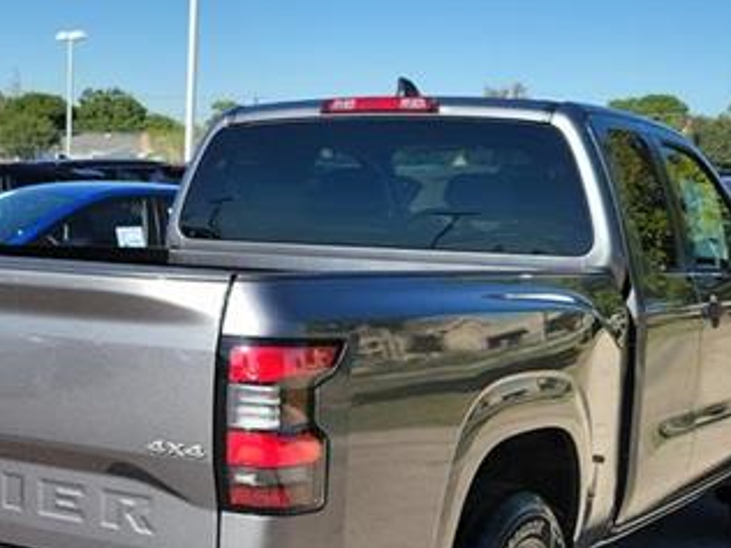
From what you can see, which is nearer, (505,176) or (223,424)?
(223,424)

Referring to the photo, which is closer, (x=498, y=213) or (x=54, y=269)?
(x=54, y=269)

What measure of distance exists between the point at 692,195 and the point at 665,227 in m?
0.54

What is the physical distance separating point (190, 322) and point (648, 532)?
4.48 meters

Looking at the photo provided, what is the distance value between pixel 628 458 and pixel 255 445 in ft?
6.43

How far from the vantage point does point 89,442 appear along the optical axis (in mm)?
2831

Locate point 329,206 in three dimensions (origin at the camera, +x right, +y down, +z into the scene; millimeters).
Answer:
(-130, -238, 4746)

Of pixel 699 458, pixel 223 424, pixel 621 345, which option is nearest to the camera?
pixel 223 424

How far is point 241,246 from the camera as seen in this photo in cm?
489

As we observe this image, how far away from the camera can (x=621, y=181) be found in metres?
4.53

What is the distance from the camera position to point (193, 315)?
2728 millimetres

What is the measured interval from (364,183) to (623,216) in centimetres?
90

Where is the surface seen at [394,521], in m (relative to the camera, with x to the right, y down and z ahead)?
(0.07, 0.56, 3.01)

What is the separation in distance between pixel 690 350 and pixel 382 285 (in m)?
2.11

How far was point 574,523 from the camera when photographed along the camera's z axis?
4.04m

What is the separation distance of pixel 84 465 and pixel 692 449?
9.15 ft

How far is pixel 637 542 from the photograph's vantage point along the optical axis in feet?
21.2

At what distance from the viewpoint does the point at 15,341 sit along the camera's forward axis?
2921 mm

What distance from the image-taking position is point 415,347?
306cm

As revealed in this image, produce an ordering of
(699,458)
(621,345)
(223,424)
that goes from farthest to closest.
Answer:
(699,458) > (621,345) > (223,424)

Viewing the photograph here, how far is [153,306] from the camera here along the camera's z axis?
2.77 m

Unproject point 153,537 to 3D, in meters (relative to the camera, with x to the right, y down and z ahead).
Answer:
(-0.45, 0.57, 2.78)
